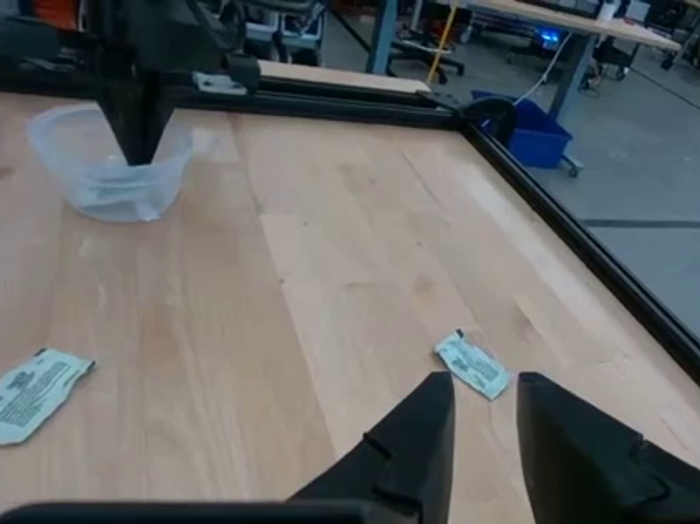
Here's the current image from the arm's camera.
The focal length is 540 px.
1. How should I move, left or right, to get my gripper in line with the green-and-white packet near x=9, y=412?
left
